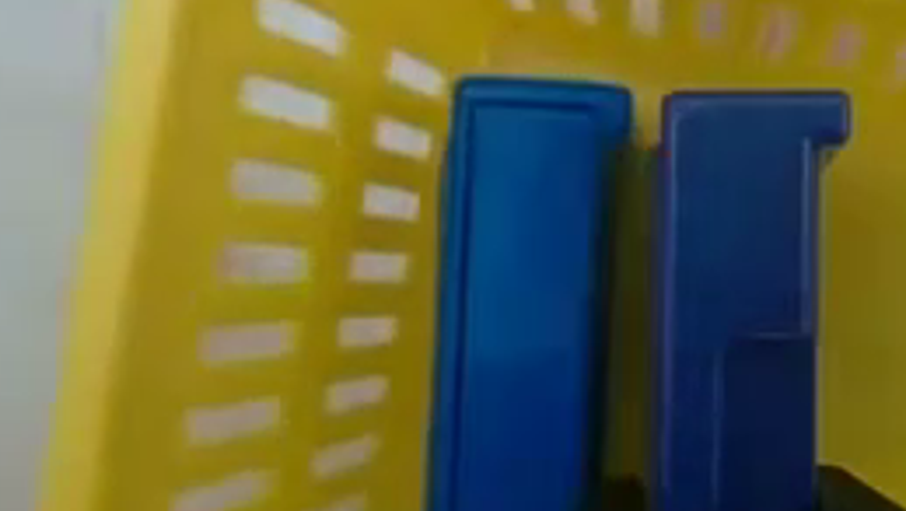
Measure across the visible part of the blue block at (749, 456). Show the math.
Physical size ≈ 1.3 cm
Opposite edges: (656, 454), (813, 459)
Size in the image = √((813 − 656)² + (459 − 454)²) = 157 px
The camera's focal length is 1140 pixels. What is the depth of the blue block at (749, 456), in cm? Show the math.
Depth = focal length × physical size ÷ size in the image = 1140 × 1.3 ÷ 157 = 9.4 cm
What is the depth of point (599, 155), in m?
0.098
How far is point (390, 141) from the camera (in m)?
0.118
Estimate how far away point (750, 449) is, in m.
0.093
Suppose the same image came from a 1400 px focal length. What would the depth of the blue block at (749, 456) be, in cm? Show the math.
Depth = focal length × physical size ÷ size in the image = 1400 × 1.3 ÷ 157 = 11.6 cm
